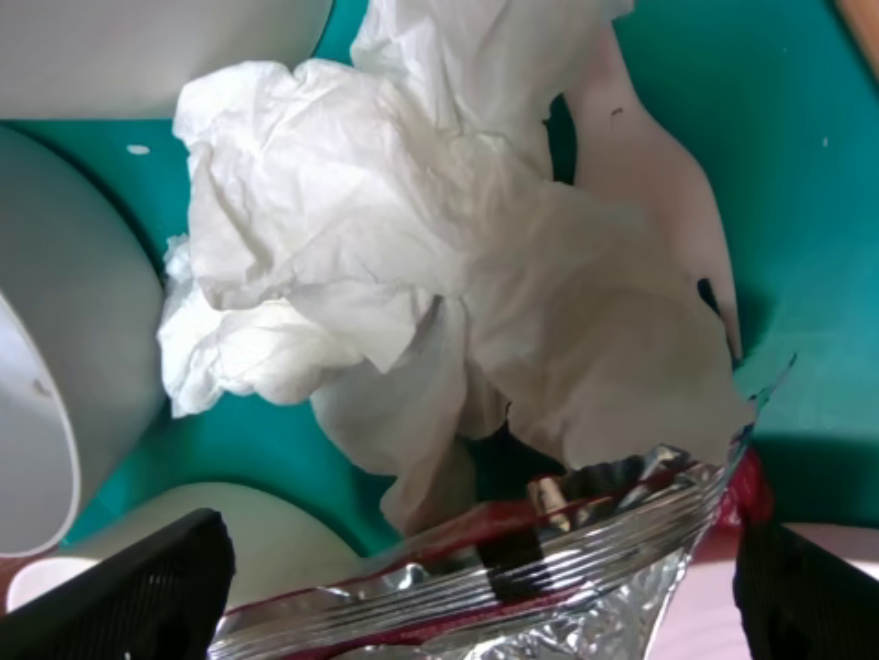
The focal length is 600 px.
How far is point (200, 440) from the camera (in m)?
0.187
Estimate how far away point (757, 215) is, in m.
0.115
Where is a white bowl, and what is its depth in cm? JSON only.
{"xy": [30, 292], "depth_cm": 11.7}
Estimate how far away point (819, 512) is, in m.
0.140
